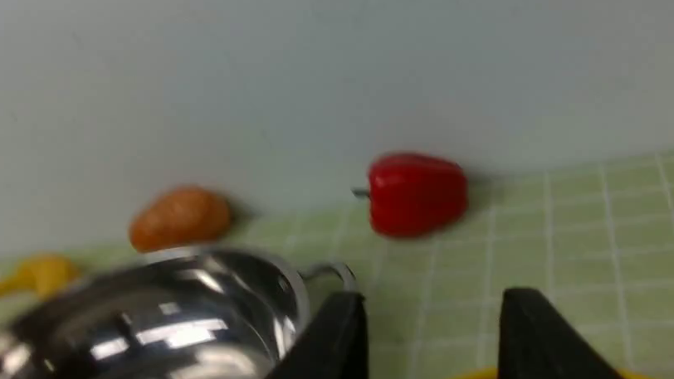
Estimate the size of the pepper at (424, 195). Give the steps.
Real span ≈ 8.8 cm
Edges: (368, 195), (466, 195)
Apparent span = 466 − 368 = 98 px
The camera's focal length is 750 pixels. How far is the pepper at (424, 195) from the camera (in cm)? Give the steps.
Distance from the camera = focal length × real span ÷ apparent span = 750 × 8.8 ÷ 98 = 67.3 cm
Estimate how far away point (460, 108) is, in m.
0.68
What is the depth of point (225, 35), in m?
0.66
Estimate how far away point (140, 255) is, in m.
0.77
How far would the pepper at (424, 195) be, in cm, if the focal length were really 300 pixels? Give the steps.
Distance from the camera = focal length × real span ÷ apparent span = 300 × 8.8 ÷ 98 = 26.9 cm
